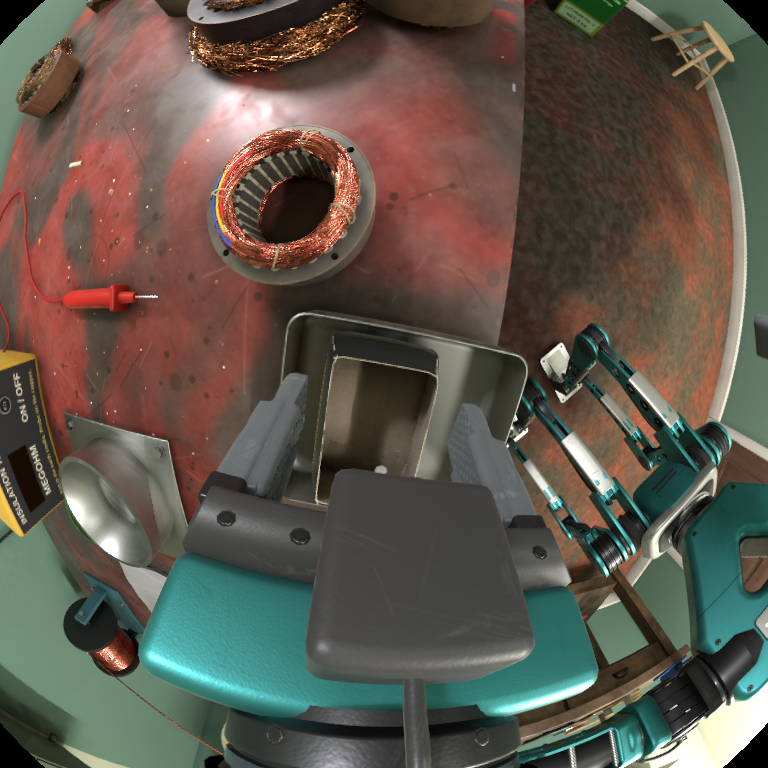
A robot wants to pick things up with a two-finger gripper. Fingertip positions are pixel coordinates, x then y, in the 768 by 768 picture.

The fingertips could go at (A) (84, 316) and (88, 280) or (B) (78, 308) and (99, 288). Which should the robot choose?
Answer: A

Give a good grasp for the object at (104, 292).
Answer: [[108, 319], [110, 275]]

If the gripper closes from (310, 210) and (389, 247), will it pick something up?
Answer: Yes

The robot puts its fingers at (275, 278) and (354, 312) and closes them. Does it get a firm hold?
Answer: No

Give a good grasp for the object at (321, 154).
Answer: [[240, 299], [300, 223]]

